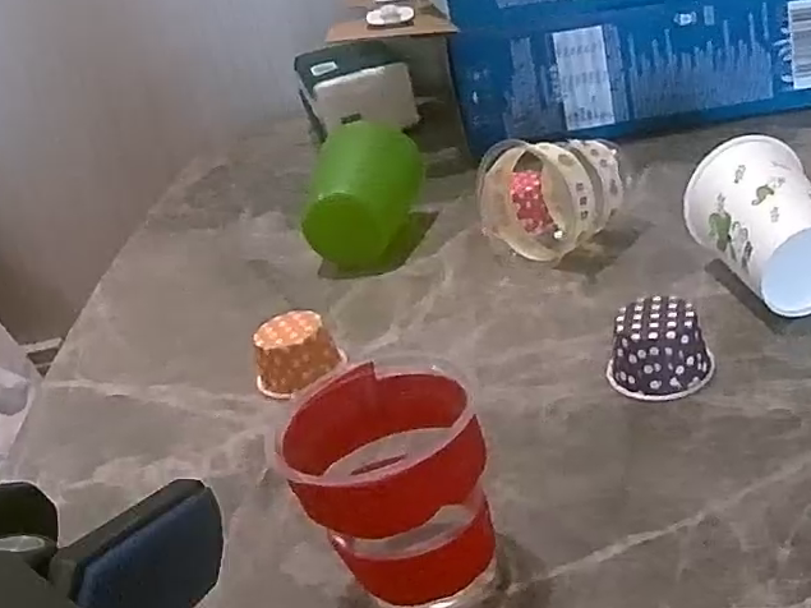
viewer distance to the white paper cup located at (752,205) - 44.6 cm.
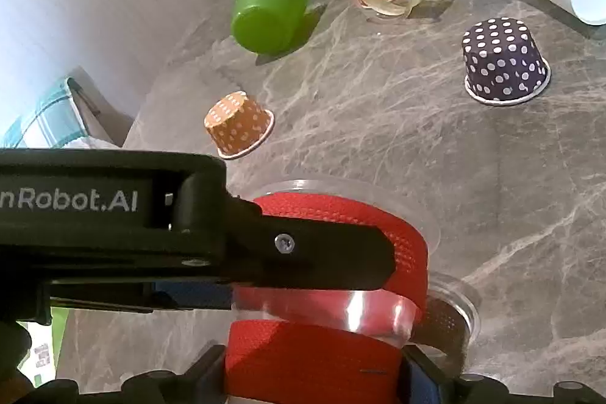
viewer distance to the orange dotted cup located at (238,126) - 29.3 cm.
